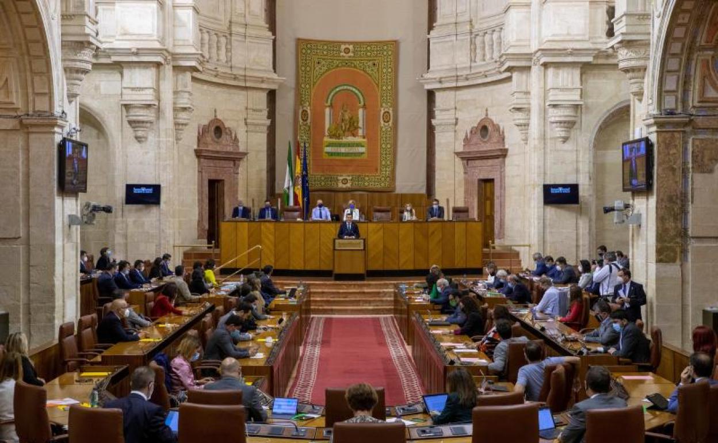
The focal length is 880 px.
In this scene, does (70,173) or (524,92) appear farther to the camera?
(524,92)

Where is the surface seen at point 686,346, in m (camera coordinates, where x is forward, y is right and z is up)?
(12.16, 4.54, -1.74)

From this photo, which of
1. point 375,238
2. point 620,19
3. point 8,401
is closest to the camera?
point 8,401

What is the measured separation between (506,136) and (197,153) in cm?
814

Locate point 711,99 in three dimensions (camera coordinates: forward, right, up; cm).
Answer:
(1188, 477, 166)

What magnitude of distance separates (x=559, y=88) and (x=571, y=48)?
0.96 m

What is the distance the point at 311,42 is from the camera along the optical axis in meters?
25.9

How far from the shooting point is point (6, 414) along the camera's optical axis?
676 cm

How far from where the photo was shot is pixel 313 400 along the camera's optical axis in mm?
10672

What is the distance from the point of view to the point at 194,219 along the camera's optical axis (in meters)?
22.8

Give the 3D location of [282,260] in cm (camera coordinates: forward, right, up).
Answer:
(2077, -181, -93)

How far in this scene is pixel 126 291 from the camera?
14625 millimetres

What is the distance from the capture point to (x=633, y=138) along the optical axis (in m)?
13.3

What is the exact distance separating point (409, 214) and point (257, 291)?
9308 millimetres

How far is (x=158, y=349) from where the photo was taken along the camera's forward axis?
33.1 ft

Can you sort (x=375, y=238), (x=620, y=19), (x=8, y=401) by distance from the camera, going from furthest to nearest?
(x=375, y=238) → (x=620, y=19) → (x=8, y=401)

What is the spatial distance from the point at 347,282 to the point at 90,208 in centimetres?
636

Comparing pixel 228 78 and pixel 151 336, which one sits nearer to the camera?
pixel 151 336

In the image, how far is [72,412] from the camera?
5.70 m

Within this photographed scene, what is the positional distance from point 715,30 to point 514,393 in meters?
7.27

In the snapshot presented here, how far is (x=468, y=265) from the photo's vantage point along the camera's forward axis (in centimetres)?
2092

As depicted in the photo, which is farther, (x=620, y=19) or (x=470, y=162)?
(x=470, y=162)

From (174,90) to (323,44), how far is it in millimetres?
6184
